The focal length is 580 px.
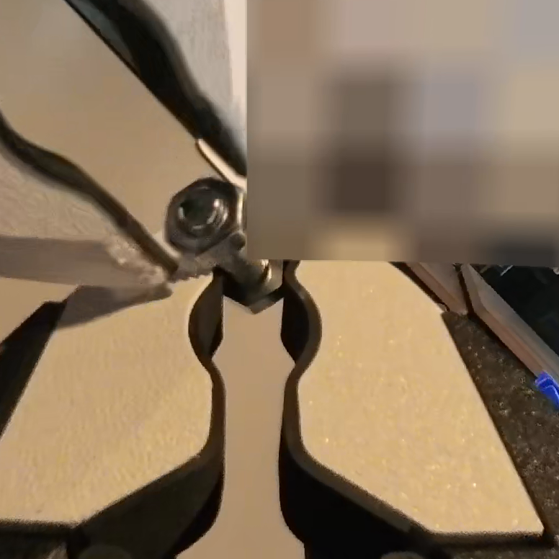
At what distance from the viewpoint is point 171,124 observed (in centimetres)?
57.0

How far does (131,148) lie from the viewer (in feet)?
1.454

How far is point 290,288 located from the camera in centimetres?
10.1

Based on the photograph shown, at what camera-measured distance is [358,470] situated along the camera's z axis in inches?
2.75

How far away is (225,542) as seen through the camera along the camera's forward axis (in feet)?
0.748

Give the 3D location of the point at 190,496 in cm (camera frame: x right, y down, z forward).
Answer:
(-1.1, 2.6, 7.2)

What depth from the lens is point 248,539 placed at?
0.790 feet

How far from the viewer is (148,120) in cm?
52.3

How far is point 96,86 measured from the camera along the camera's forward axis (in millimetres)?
482

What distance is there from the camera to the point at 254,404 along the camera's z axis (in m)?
0.316
